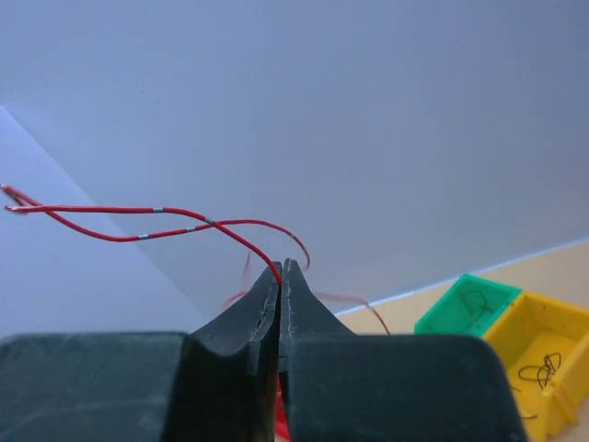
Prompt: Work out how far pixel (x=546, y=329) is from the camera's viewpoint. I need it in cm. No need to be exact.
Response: 56 cm

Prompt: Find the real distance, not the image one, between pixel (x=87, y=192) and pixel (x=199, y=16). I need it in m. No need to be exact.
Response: 0.60 m

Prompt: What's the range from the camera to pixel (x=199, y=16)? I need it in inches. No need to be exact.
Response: 26 in

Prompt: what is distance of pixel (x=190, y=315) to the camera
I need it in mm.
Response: 1083 mm

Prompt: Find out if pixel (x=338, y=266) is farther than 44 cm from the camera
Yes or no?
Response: Yes

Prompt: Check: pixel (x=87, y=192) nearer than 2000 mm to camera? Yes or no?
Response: Yes

